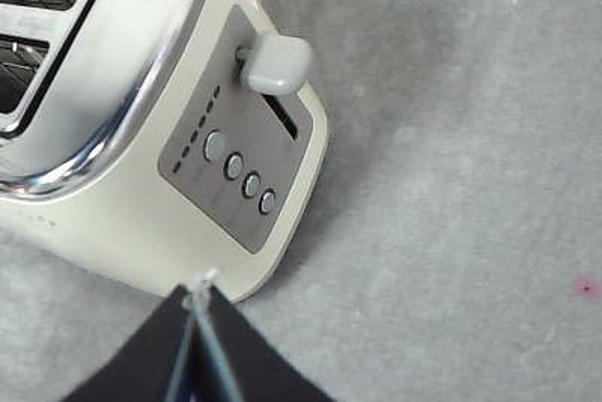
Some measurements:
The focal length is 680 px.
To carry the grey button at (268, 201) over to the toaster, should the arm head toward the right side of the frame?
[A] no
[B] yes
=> A
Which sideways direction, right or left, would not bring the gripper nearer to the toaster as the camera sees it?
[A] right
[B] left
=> A
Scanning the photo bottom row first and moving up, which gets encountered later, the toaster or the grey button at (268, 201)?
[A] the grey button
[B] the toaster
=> B
